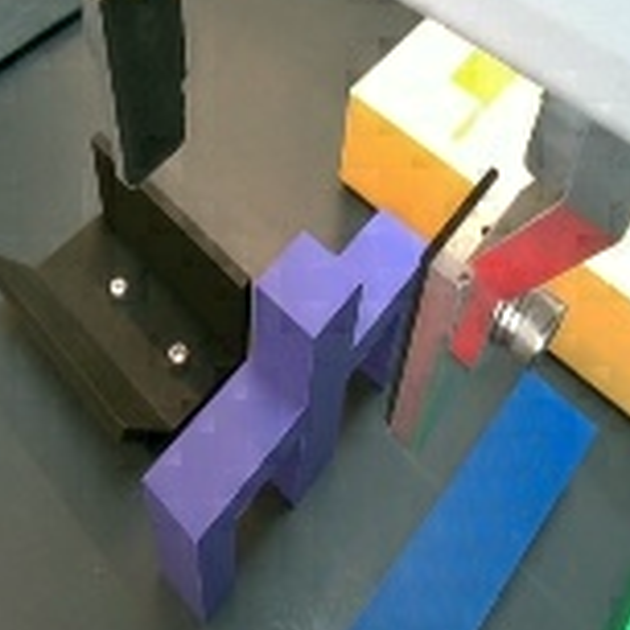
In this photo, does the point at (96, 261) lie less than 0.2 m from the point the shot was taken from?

Nope.

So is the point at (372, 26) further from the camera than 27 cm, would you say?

Yep.

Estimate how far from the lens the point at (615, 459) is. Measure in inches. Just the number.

13.7

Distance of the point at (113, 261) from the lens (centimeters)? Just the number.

37.0

